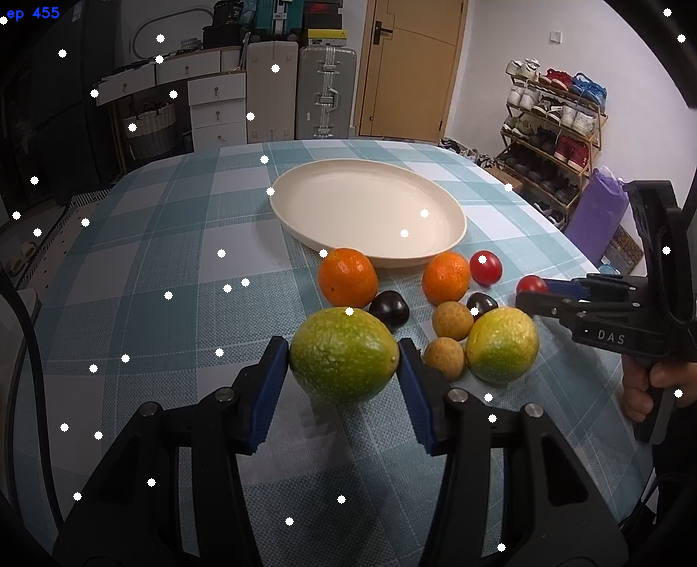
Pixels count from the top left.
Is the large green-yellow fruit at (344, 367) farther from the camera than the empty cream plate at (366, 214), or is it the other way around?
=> empty cream plate
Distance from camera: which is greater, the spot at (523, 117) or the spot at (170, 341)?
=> spot at (523, 117)
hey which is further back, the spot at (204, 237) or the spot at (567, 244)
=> spot at (567, 244)
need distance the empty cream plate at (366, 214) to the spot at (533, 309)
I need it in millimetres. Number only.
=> 187
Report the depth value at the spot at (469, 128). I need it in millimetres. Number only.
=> 1963
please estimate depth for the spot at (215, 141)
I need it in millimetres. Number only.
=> 1373
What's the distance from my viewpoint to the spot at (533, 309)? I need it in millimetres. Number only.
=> 178
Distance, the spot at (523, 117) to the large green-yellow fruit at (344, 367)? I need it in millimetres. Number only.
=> 2065
